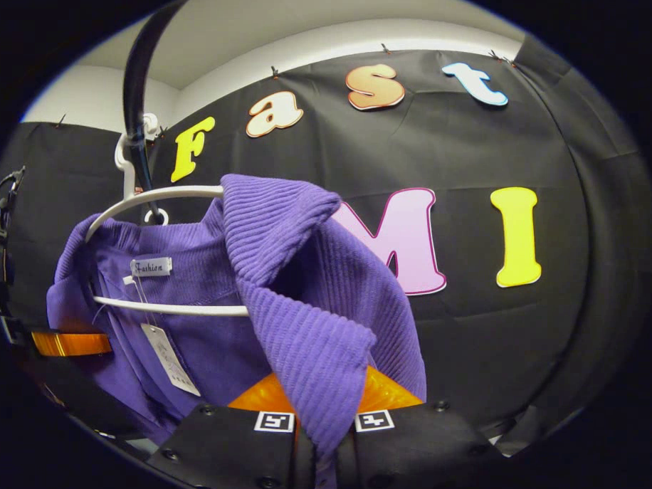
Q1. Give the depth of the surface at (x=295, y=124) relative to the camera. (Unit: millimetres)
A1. 652 mm

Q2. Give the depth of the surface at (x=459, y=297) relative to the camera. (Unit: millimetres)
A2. 474 mm

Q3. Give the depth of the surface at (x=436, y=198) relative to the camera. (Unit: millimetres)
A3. 506 mm

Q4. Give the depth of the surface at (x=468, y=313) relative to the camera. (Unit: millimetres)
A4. 464 mm

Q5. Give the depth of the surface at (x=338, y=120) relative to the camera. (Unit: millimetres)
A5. 607 mm

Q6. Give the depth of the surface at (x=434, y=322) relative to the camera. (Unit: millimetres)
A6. 492 mm

